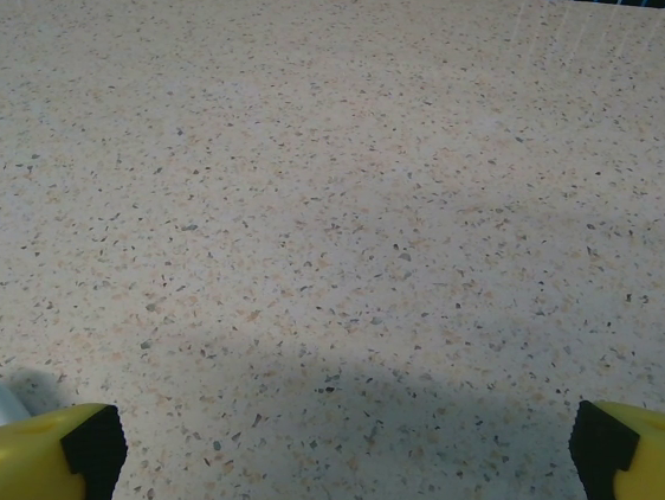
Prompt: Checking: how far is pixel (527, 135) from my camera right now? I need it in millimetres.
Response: around 257 mm

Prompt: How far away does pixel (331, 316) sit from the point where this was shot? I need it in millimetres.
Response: around 187 mm

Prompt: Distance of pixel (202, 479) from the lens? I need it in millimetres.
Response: around 151 mm

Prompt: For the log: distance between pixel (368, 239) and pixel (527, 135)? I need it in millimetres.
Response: around 118 mm

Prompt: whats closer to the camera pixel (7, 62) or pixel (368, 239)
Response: pixel (368, 239)

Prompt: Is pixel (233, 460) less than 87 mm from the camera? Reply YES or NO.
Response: NO

